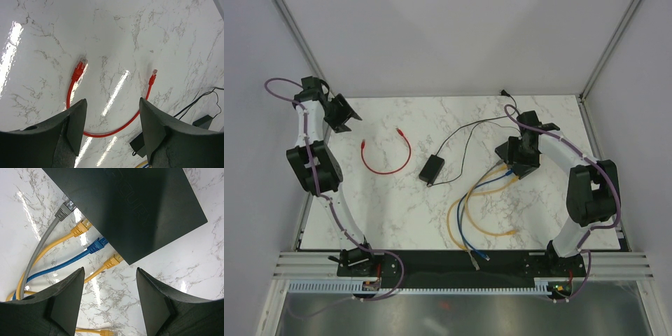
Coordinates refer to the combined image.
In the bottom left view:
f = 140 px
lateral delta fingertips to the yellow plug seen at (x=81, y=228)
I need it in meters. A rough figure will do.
0.03 meters left
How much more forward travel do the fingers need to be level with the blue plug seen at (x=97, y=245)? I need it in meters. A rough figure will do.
0.04 meters
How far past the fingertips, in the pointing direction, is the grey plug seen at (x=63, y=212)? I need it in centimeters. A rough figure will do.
6 centimeters
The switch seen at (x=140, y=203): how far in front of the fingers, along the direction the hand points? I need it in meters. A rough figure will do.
0.04 meters
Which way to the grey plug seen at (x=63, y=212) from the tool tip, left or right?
Left
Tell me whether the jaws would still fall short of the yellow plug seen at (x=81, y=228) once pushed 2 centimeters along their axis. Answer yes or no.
Yes
